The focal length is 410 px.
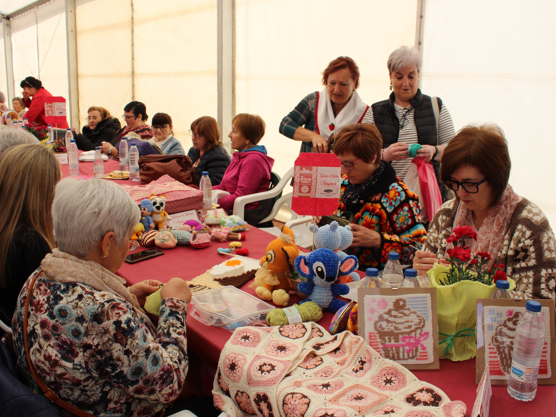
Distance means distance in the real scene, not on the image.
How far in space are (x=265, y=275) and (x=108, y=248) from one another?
2.29 ft

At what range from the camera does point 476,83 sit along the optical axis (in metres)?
3.69

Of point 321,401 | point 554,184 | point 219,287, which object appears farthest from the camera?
point 554,184

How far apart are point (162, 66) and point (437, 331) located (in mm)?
8070

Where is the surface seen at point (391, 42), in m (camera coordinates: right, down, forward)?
(1.20, -1.75, 4.34)

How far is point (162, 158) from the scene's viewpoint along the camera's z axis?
374 cm

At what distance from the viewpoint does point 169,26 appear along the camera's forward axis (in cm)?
774

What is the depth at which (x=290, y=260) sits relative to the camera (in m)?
1.73

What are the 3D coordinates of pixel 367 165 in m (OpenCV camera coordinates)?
(0.53, -0.25, 2.43)

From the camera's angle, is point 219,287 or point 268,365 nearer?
point 268,365

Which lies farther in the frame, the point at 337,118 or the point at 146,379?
the point at 337,118

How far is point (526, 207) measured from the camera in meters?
1.66

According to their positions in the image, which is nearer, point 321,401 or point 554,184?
point 321,401

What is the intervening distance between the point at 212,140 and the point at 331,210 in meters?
2.73

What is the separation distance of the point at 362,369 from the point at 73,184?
1068mm

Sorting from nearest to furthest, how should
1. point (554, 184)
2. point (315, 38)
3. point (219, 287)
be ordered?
point (219, 287)
point (554, 184)
point (315, 38)

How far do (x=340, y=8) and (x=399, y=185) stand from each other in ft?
10.6

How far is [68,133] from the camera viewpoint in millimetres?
4745

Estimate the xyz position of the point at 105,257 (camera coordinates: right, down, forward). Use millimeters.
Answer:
(-559, 160, 1346)

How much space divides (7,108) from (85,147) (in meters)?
5.35

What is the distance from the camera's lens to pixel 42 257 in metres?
1.87

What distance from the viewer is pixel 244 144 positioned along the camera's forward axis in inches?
156

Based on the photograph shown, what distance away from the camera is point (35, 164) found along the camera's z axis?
6.38 ft
